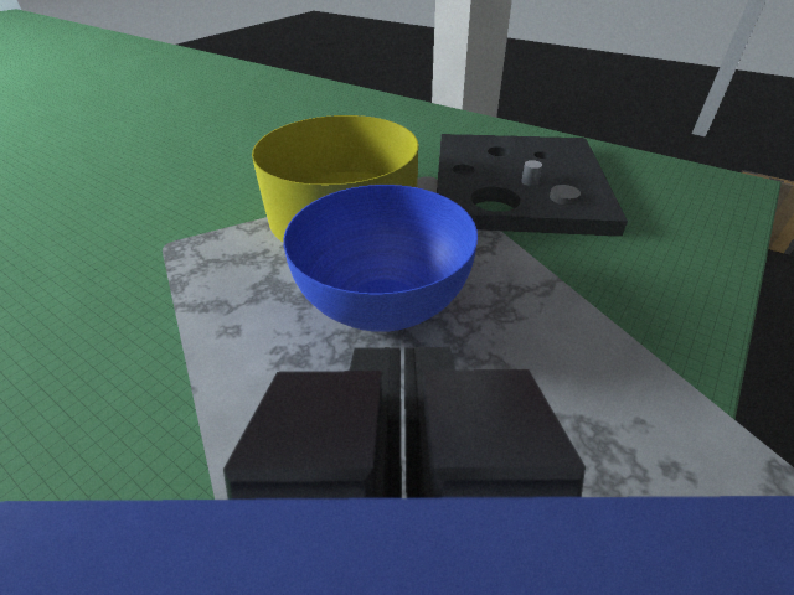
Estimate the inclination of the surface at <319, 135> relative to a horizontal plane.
90 deg
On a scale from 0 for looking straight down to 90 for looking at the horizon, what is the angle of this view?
48 deg
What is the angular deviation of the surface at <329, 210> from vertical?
5 deg
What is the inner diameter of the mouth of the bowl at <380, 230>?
13 centimetres
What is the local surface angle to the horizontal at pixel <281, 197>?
89 deg
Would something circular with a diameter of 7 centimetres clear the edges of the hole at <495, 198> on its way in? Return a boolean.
False
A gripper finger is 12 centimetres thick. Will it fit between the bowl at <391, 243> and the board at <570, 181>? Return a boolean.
False
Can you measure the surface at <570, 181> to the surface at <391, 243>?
22 centimetres
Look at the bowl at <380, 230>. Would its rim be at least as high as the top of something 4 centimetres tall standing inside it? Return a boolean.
True
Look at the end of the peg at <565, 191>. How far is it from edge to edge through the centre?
3 centimetres
